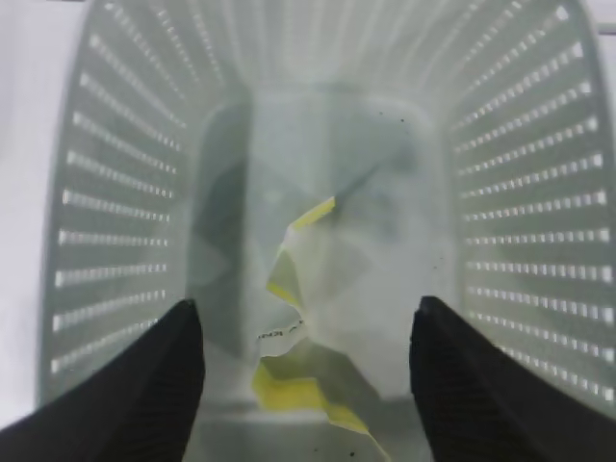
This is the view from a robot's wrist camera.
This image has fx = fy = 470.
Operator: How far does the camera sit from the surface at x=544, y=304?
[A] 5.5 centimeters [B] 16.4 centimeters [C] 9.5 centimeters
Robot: B
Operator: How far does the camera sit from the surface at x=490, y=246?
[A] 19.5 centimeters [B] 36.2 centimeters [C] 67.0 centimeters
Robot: A
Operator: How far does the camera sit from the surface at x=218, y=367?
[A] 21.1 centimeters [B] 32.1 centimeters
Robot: A
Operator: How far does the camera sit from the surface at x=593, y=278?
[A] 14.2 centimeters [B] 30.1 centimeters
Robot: A
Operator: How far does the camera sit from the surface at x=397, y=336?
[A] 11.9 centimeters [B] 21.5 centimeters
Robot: B
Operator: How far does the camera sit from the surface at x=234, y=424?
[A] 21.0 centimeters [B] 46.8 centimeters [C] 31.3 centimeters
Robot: A
